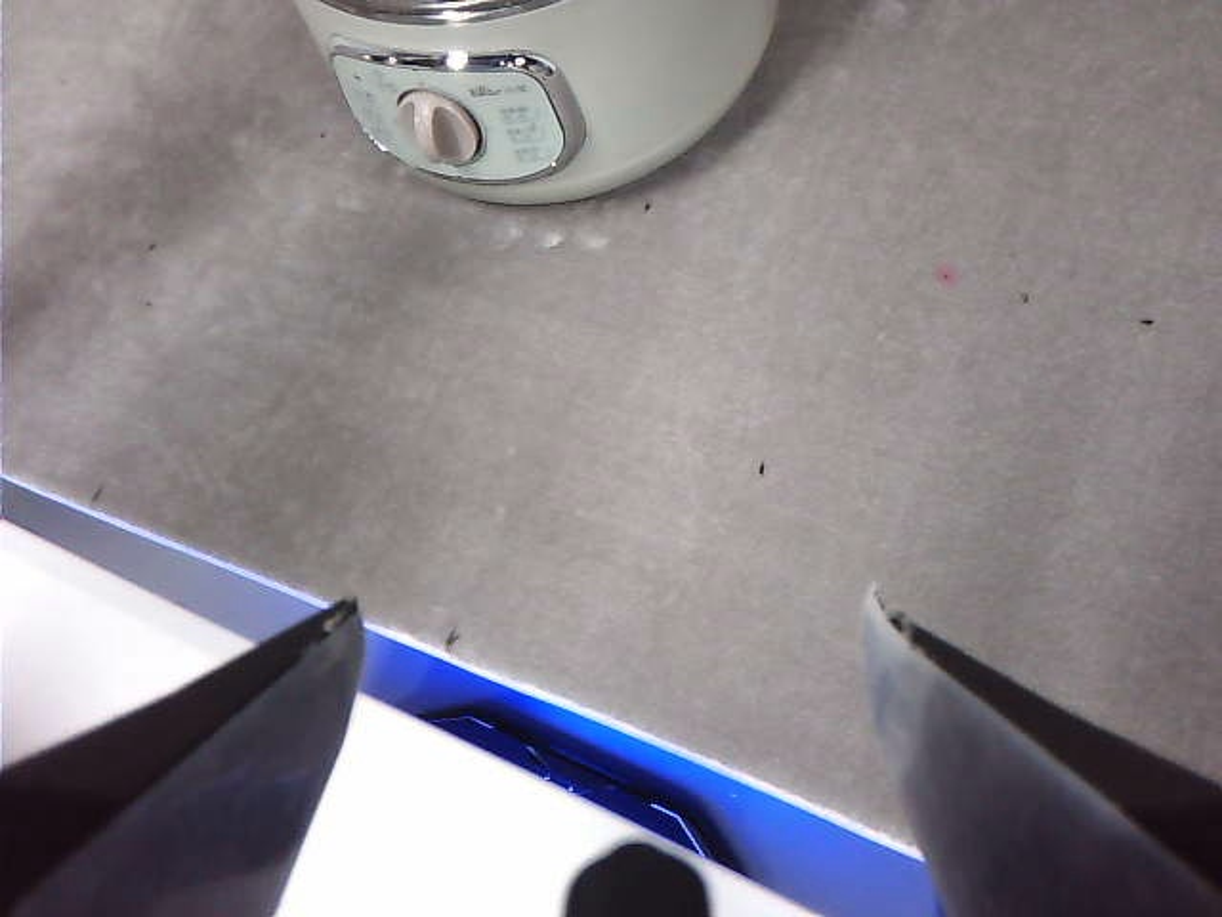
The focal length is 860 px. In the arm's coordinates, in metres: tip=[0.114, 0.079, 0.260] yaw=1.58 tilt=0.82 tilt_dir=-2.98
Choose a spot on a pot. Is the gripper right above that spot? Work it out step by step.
Pot: pixel (652, 115)
Spot straight below the gripper: (725, 790)
Error right in the picture ≈ -0.018 m
Error up in the picture ≈ 0.295 m
Picture right, in the arm's axes = (cos(yaw), sin(yaw)) = (cos(1.58), sin(1.58)) = (-0.009, 1.000)
Picture up, in the arm's axes = (-sin(yaw), cos(yaw)) = (-1.000, -0.009)
Move = error right × picture right + error up × picture up = -0.018 × (-0.009, 1.000) + 0.295 × (-1.000, -0.009) = (-0.295, -0.021) m
Target = tip + move = (0.114, 0.079) + (-0.295, -0.021) = (-0.181, 0.058) m
Distance to move = √((-0.295)² + (-0.021)²) = 0.296 m
Lined up (within 0.02 m)? 0.296 ≥ 0.02, so no
